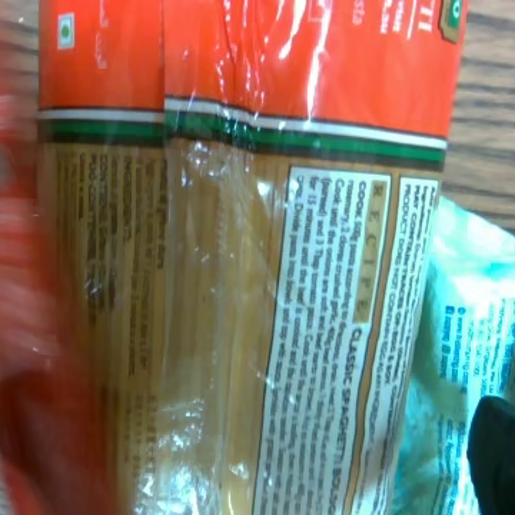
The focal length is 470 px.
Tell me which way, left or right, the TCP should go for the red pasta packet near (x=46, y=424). Left
